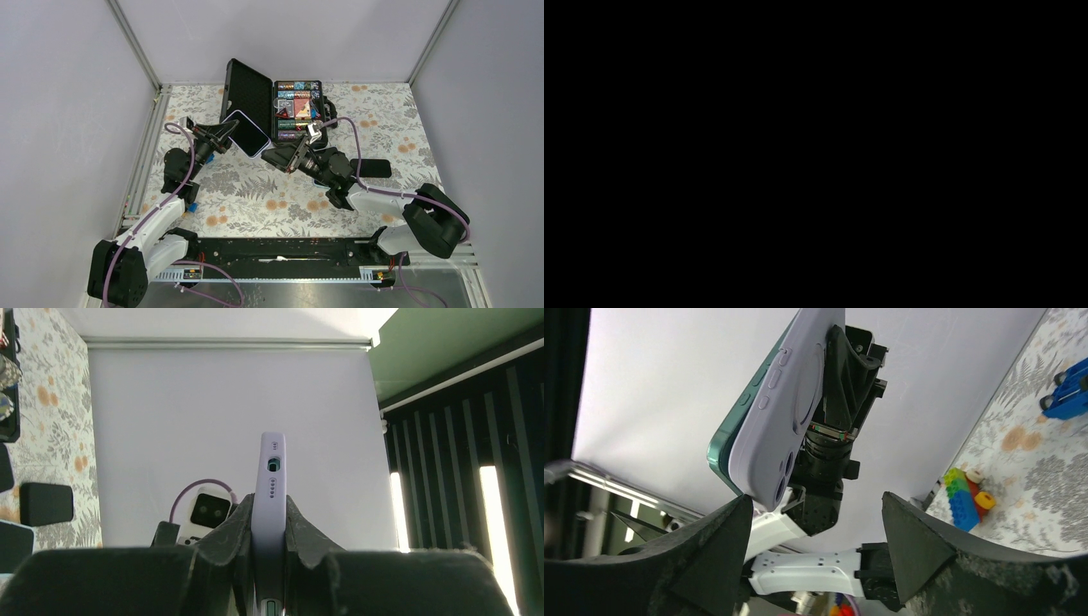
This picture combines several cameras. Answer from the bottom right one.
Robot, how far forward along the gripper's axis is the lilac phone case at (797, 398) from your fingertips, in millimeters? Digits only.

39

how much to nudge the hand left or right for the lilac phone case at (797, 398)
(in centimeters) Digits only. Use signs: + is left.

1.0

